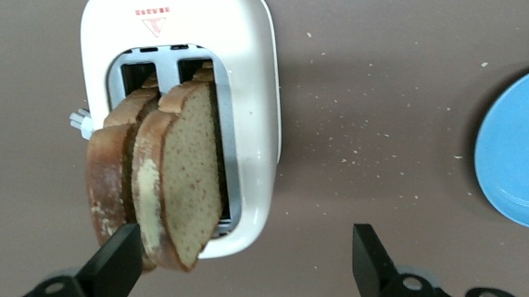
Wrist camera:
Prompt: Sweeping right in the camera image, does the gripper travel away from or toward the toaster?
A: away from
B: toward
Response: A

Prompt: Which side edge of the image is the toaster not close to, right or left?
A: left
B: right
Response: B

